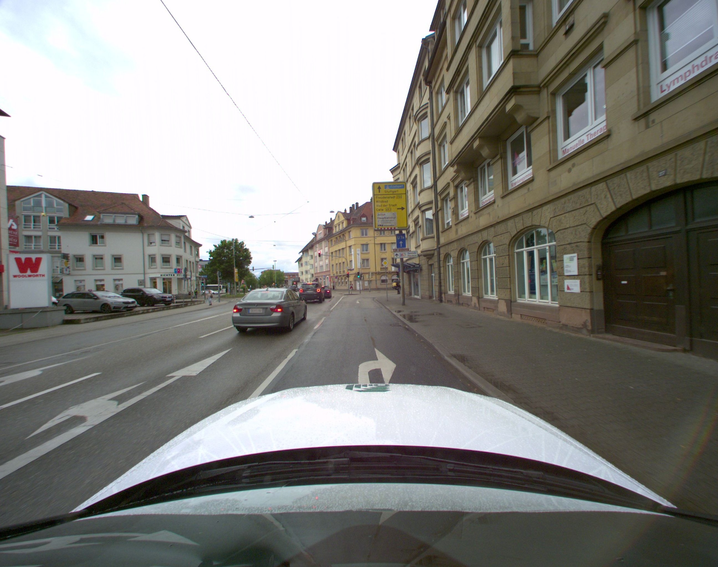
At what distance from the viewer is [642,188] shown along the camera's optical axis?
4.90 meters

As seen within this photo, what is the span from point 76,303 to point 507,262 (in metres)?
25.3

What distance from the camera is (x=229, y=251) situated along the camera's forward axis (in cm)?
5093

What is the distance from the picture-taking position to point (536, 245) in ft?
26.8

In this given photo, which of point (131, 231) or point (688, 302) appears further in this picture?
point (131, 231)

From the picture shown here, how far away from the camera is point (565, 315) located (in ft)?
22.5

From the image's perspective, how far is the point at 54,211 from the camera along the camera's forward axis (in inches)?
1503

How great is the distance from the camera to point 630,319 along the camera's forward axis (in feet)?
18.1

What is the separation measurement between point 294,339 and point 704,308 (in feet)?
26.8

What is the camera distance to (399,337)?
7.71m

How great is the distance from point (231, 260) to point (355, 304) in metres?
36.9

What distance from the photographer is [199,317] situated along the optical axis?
14114 mm

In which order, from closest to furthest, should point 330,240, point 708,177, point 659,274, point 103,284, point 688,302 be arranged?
point 708,177
point 688,302
point 659,274
point 103,284
point 330,240

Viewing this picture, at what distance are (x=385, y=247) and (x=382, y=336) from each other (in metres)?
50.9

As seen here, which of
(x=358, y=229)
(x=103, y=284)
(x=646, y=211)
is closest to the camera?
(x=646, y=211)

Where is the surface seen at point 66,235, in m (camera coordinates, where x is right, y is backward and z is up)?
(-41.86, -37.79, 6.43)

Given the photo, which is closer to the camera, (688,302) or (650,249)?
(688,302)

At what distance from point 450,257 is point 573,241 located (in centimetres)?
917

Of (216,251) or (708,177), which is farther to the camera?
(216,251)

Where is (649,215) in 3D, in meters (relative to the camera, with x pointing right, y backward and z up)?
(5.45, -5.13, 1.25)

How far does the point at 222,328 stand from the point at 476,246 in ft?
34.9

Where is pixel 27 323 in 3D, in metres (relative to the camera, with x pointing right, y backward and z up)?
(-15.91, -12.69, -1.93)

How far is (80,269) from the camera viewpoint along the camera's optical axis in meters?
38.2
